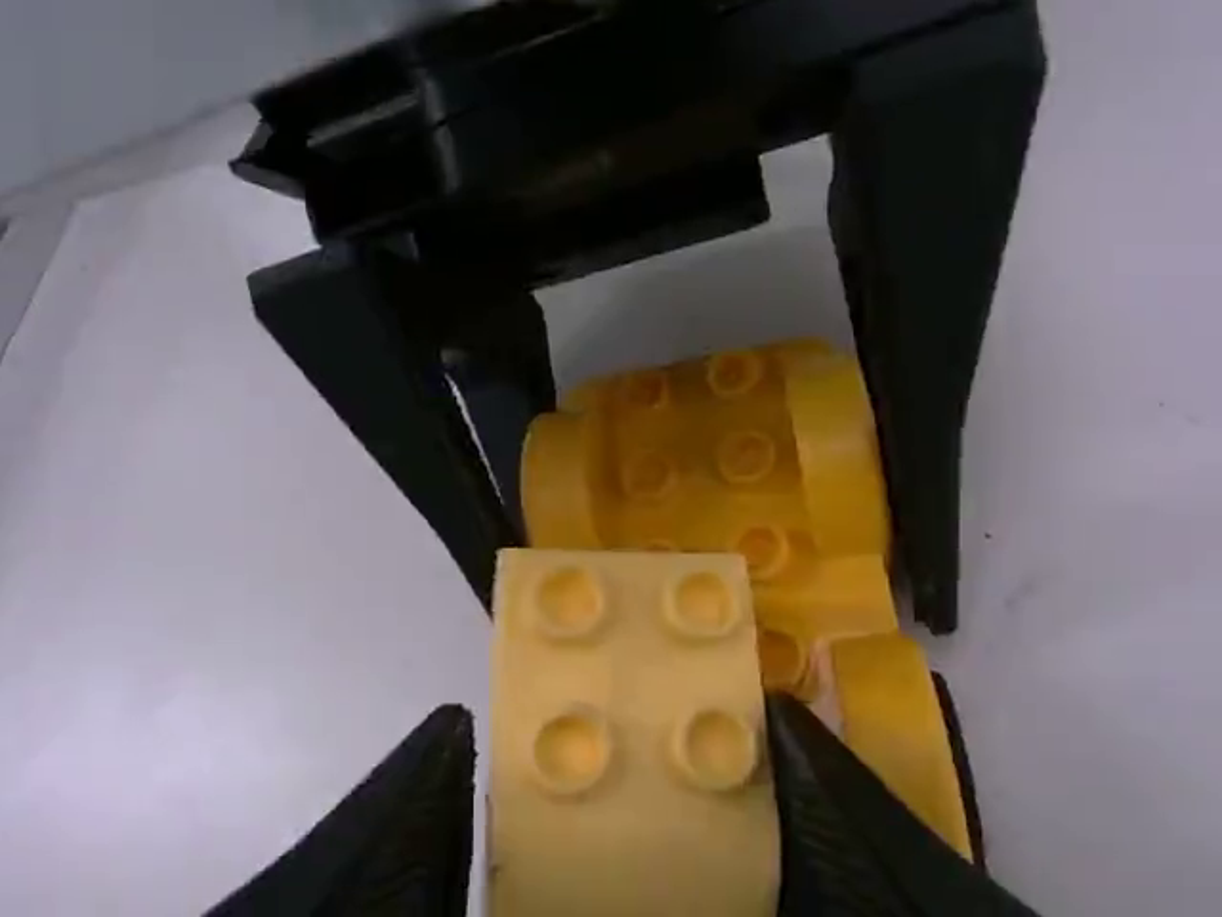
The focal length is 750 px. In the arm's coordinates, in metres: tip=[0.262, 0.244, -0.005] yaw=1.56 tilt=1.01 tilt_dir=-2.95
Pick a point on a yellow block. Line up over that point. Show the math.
Yellow block: pixel (627, 660)
Spot straight below the gripper: (618, 741)
Error right in the image ≈ 0.005 m
Error up in the image ≈ 0.006 m
Image right, in the arm's axes = (cos(yaw), sin(yaw)) = (cos(1.56), sin(1.56)) = (0.011, 1.000)
Image up, in the arm's axes = (-sin(yaw), cos(yaw)) = (-1.000, 0.011)
Move = error right × image right + error up × image up = 0.005 × (0.011, 1.000) + 0.006 × (-1.000, 0.011) = (-0.006, 0.005) m
New position = tip + move = (0.262, 0.244) + (-0.006, 0.005) = (0.256, 0.249) m
Length of the move = √((-0.006)² + 0.005²) = 0.008 m
Lined up before the move (within 0.02 m)? 0.008 < 0.02, so yes
